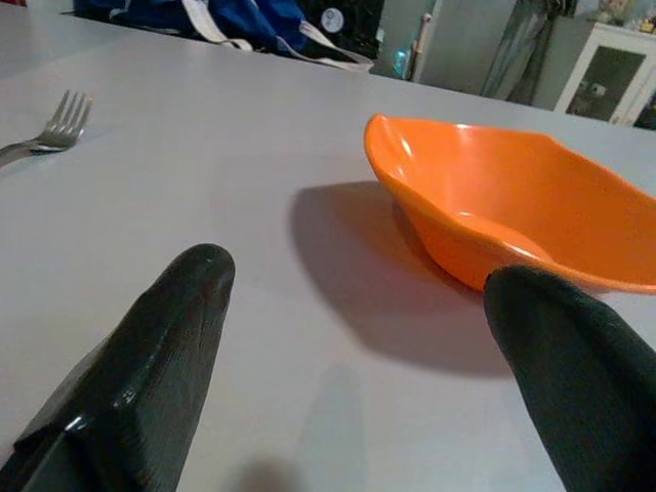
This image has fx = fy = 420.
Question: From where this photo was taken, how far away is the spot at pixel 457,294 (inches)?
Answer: 8.9

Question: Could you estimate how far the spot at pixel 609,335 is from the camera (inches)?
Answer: 2.7

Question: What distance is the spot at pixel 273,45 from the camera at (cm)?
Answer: 75.8

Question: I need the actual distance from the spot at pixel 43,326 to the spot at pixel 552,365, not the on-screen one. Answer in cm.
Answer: 17.1

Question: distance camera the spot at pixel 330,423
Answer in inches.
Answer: 5.8

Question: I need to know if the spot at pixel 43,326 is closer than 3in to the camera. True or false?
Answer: false

